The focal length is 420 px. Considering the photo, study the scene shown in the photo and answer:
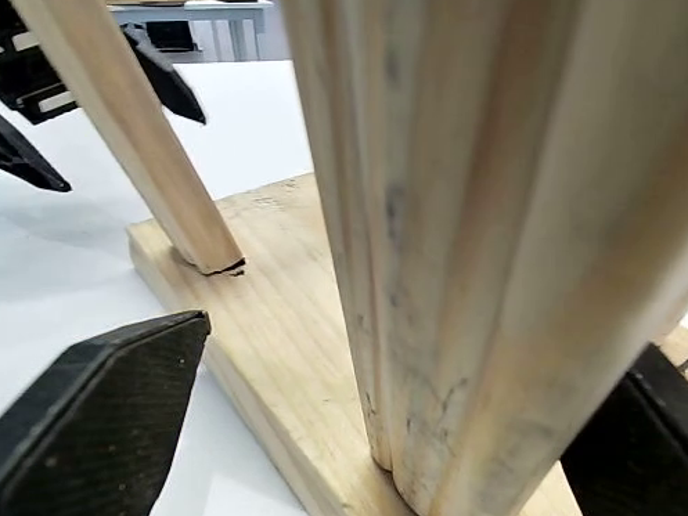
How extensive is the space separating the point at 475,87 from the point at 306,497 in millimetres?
119

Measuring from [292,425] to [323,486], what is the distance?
20 mm

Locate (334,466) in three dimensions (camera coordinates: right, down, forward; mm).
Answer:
(-3, 57, 109)

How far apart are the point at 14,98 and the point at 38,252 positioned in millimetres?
85

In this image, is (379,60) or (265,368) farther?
(265,368)

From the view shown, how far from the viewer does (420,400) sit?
65mm

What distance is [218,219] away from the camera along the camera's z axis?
18.2 cm

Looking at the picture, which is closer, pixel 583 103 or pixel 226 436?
pixel 583 103

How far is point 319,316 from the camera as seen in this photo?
0.163 m

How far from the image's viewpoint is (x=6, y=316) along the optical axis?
20.3 cm

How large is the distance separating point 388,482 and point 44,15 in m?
0.157

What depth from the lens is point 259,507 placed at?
123mm

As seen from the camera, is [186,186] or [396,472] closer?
[396,472]

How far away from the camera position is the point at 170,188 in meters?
0.164

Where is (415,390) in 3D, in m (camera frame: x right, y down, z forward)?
(0.011, 0.021, 0.064)

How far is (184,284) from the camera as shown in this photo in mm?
182

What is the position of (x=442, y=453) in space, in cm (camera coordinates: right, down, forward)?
(1.7, 3.3, 6.8)

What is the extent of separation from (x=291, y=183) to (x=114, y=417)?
8.33 inches

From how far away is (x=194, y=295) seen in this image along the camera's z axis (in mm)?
175

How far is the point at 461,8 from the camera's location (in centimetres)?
3.7

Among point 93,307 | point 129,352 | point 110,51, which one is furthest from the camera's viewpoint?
point 93,307

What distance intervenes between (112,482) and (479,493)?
58 mm

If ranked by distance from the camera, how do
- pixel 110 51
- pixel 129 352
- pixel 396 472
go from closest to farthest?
pixel 129 352 < pixel 396 472 < pixel 110 51
